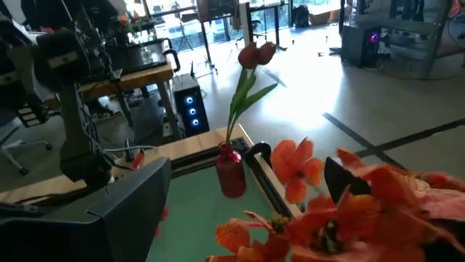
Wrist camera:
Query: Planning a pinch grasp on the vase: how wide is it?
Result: 5.7 cm
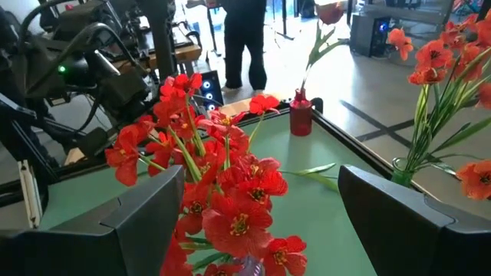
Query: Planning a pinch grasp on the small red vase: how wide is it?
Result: 5.6 cm
